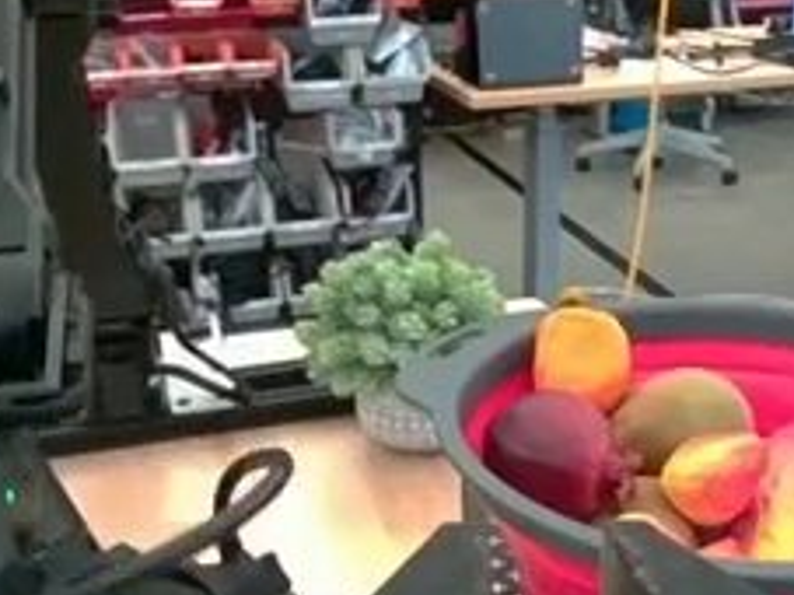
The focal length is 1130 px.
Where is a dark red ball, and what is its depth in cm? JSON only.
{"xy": [554, 449], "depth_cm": 37.2}
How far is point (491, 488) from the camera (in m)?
0.341
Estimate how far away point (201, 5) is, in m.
2.321
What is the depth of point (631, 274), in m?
3.370
